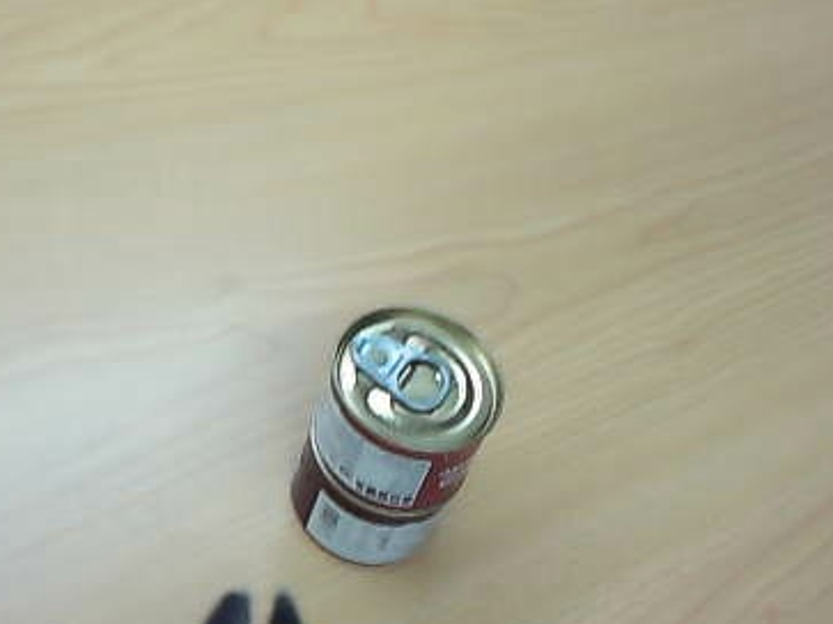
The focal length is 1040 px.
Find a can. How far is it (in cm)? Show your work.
Pixel: (402, 420)
Edge pixels: (359, 498), (448, 320)
Apparent size = sqrt((448 - 359)^2 + (498 - 320)^2) = 199 px
Actual size ≈ 6.6 cm
Distance from the camera = focal length * actual size / apparent size = 1040 * 6.6 / 199 = 34.5 cm
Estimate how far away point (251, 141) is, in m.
0.498
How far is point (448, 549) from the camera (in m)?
0.369
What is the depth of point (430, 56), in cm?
58.7
